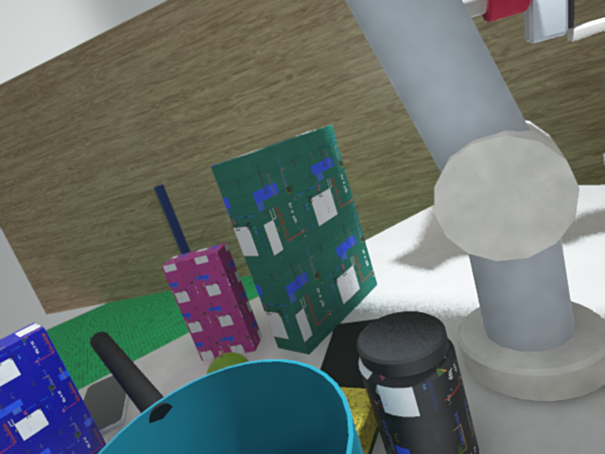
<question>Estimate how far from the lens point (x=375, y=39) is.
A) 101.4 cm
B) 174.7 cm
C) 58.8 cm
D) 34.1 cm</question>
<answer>D) 34.1 cm</answer>
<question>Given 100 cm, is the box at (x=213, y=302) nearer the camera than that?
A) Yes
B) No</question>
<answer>A) Yes</answer>
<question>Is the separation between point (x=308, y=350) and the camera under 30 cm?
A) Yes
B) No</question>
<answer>B) No</answer>
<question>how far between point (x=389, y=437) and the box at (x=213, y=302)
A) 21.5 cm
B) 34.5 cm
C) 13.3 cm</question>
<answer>B) 34.5 cm</answer>
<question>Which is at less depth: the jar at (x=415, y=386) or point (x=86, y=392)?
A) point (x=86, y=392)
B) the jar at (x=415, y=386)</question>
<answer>B) the jar at (x=415, y=386)</answer>
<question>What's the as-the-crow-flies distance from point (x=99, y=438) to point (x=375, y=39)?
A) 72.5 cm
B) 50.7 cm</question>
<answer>B) 50.7 cm</answer>
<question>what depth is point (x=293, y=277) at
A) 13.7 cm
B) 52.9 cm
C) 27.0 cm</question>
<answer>B) 52.9 cm</answer>
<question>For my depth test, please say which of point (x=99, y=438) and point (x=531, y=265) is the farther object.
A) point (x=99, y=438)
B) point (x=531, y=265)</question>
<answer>A) point (x=99, y=438)</answer>
